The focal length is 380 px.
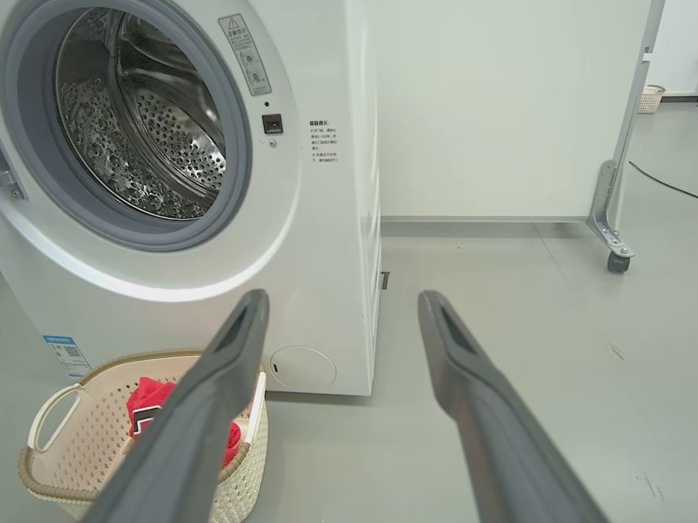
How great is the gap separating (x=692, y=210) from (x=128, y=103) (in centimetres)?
162.2

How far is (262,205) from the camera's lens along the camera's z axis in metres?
0.478

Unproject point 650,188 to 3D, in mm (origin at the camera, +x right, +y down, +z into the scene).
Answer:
(1062, -257, 1409)

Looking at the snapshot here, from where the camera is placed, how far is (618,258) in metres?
0.936

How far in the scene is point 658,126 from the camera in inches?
84.50

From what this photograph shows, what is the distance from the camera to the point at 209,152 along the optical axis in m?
0.840

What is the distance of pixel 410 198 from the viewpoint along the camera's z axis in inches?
42.71

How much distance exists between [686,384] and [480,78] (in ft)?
2.402

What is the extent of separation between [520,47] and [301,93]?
69.8 cm

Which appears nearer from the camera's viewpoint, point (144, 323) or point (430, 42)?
point (144, 323)

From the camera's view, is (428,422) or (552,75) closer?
(428,422)

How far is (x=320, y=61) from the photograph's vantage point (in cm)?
38.1

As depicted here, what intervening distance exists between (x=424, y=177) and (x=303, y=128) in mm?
689

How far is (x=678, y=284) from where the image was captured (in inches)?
35.39

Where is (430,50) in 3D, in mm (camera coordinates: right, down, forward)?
(177, -468, 895)

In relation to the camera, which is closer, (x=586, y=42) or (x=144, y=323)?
(x=144, y=323)

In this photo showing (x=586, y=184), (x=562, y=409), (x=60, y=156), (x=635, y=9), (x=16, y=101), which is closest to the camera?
(x=16, y=101)

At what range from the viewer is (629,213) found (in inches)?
48.99

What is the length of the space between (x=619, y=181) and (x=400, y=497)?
949 millimetres

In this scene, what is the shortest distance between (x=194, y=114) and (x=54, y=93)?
0.311m

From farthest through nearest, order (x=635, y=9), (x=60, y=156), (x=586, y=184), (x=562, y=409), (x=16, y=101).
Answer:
1. (x=586, y=184)
2. (x=635, y=9)
3. (x=562, y=409)
4. (x=60, y=156)
5. (x=16, y=101)

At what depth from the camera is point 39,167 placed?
485mm

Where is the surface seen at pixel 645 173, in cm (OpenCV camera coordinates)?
(114.2, -33.8, 154.3)
